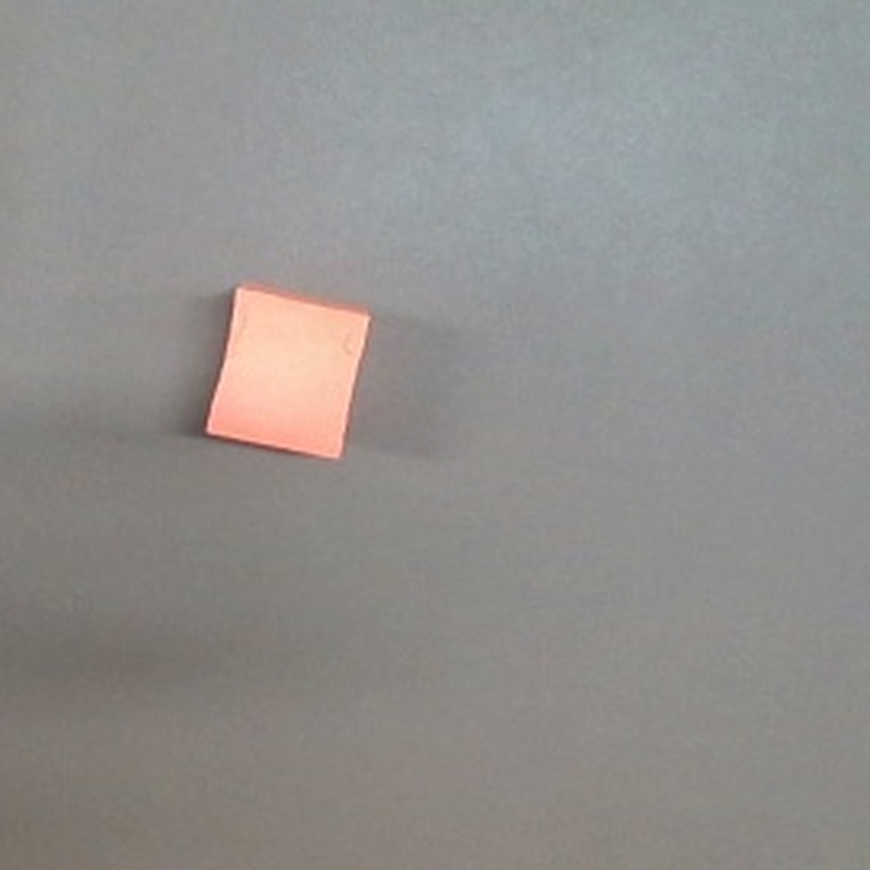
Suppose the image is mirrored so that its left and right trade places. Is the orange block at pixel (x=292, y=372) then on the left or right side? right
Of two statements, 'the orange block at pixel (x=292, y=372) is left of the centre' and 'the orange block at pixel (x=292, y=372) is right of the centre', which is false, the first or the second? the second
